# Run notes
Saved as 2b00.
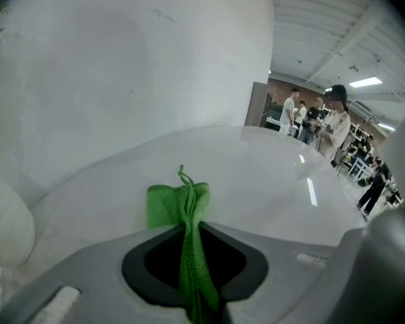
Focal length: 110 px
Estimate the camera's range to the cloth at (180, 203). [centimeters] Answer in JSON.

{"result_cm": 10.9}

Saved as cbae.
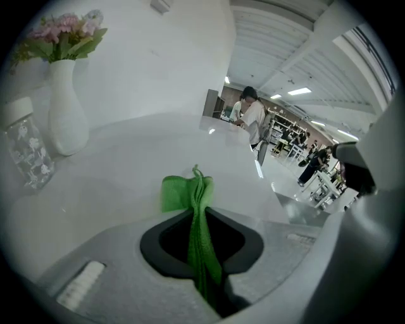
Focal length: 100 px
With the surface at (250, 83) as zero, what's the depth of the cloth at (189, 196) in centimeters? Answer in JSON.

{"result_cm": -348.1}

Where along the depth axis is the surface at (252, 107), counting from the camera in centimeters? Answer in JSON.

{"result_cm": 110.8}

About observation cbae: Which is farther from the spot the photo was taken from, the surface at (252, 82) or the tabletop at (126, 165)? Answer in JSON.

{"result": "surface at (252, 82)"}

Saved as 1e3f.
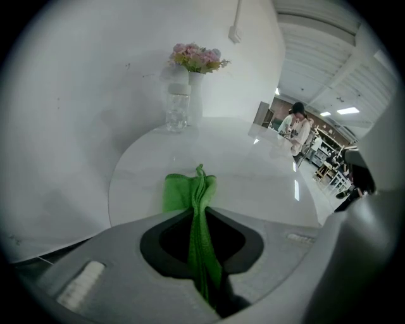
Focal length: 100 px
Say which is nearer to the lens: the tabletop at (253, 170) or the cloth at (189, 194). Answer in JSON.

{"result": "cloth"}

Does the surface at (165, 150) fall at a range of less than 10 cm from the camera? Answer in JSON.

{"result": false}

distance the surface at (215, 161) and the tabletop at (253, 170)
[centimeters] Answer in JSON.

{"result_cm": 9.7}

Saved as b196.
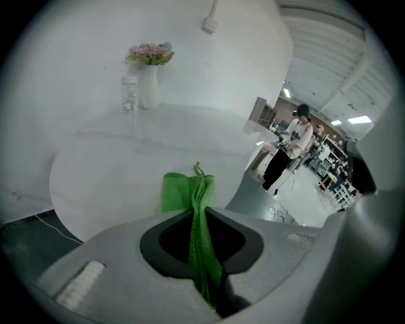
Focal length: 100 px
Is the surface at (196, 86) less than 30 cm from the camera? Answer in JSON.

{"result": false}

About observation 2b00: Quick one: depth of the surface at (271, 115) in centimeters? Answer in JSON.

{"result_cm": 298.4}

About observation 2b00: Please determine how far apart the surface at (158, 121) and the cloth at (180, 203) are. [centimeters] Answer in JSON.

{"result_cm": 23.8}

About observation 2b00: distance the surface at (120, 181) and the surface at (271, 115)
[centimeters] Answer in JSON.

{"result_cm": 383.7}

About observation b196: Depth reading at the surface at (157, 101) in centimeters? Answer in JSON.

{"result_cm": 40.8}

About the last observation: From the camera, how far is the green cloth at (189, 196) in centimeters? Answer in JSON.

{"result_cm": 10.7}

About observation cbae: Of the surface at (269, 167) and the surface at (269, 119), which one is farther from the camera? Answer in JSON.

{"result": "surface at (269, 167)"}

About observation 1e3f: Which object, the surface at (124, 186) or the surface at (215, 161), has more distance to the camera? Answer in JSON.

{"result": "surface at (215, 161)"}

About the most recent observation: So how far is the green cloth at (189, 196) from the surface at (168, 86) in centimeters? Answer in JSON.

{"result_cm": 62.0}

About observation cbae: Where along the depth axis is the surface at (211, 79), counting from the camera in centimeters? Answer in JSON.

{"result_cm": 99.9}

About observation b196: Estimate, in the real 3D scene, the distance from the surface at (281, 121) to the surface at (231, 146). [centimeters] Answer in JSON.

{"result_cm": 402.5}

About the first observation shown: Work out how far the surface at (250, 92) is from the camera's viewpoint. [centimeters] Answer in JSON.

{"result_cm": 84.4}

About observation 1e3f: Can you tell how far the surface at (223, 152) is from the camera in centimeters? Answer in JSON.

{"result_cm": 25.3}

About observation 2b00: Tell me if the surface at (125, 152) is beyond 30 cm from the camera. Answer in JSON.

{"result": false}

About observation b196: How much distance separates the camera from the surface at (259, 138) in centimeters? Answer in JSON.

{"result_cm": 42.5}

